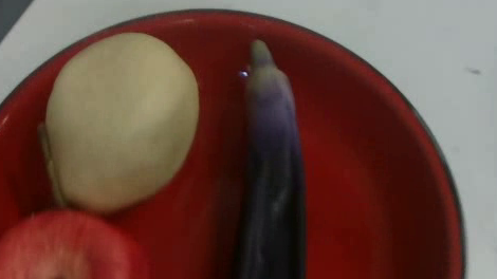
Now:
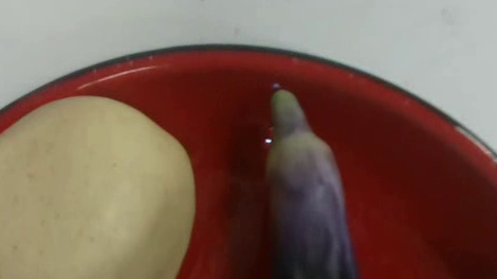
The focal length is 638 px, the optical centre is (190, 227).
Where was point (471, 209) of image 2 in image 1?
[376, 120]
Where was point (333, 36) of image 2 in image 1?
[294, 13]
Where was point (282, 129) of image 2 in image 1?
[257, 63]
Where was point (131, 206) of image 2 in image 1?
[161, 99]
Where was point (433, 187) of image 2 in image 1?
[354, 107]
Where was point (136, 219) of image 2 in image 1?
[164, 107]
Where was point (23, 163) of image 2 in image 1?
[94, 70]
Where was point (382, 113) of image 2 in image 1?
[322, 57]
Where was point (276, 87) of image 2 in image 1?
[253, 37]
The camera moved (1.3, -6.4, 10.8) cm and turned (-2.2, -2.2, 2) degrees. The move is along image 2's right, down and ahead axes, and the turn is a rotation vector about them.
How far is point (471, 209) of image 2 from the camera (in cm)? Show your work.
Match in image 1: (376, 120)
Lens distortion: small
Without the rotation = (376, 120) rotated by (2.2, 2.2, -2) degrees = (400, 86)
Disparity in y = 86 − 209 = -123 px
Pixels from centre = 86 − 227 = -141 px
Depth = (focal length × move down − pixels from centre × move ahead) ÷ disparity = (638 × (-6.4) − (-141) × 10.8) ÷ (-123) = (-4083.2 − (-1522.8)) ÷ (-123) = -2560.4 ÷ (-123) = 20.8 cm
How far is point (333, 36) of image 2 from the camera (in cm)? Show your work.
Match in image 1: (294, 13)
Lens distortion: small
Without the rotation = (294, 13) rotated by (2.2, 2.2, -2) degrees = (313, -20)
Disparity in y = -20 − 36 = -56 px
Pixels from centre = -20 − 227 = -247 px
Depth = (focal length × move down − pixels from centre × move ahead) ÷ disparity = (638 × (-6.4) − (-247) × 10.8) ÷ (-56) = (-4083.2 − (-2667.6)) ÷ (-56) = -1415.6 ÷ (-56) = 25.3 cm
